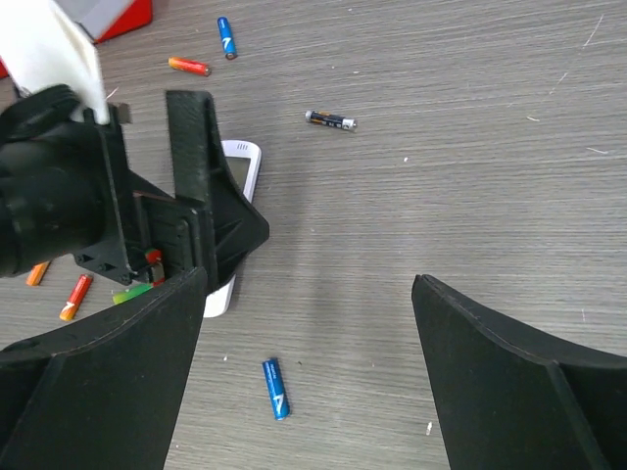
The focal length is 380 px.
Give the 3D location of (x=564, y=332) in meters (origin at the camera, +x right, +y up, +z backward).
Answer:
(0.163, -0.064, -0.248)

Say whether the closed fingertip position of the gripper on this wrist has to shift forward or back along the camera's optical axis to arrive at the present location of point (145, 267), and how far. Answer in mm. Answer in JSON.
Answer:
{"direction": "forward", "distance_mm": 42}

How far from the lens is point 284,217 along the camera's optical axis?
0.31m

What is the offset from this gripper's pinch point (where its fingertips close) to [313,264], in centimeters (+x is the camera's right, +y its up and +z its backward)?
(0.1, -0.6, -15.1)

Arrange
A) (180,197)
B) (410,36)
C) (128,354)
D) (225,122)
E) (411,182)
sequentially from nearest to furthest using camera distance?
(128,354) < (180,197) < (411,182) < (410,36) < (225,122)

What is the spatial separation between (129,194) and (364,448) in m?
0.22

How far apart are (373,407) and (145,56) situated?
39.0 centimetres

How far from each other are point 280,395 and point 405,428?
0.09m

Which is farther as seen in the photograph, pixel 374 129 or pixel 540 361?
pixel 374 129

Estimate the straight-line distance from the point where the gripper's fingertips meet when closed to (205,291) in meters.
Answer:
0.04

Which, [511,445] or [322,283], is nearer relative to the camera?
[511,445]

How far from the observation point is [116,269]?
198 millimetres

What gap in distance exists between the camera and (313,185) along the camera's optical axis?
313 mm

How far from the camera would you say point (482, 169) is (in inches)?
11.10

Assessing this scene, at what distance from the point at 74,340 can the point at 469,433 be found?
9.5 centimetres

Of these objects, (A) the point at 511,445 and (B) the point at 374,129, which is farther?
(B) the point at 374,129

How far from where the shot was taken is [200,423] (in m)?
0.30

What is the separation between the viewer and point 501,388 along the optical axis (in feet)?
0.26

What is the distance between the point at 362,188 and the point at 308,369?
0.14 metres

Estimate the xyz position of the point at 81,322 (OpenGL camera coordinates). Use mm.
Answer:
(-56, -21, -92)

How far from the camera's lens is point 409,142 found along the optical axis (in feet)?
0.98

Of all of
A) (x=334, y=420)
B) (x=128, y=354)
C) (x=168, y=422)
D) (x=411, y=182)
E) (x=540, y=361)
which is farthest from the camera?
(x=411, y=182)

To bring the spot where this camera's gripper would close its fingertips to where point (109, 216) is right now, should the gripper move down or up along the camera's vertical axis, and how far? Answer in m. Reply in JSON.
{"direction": "up", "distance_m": 0.026}

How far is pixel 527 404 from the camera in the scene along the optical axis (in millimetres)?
70

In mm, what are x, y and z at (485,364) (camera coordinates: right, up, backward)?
(39, -30, -87)

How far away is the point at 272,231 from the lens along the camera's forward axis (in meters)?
0.31

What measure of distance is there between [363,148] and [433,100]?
6.6 cm
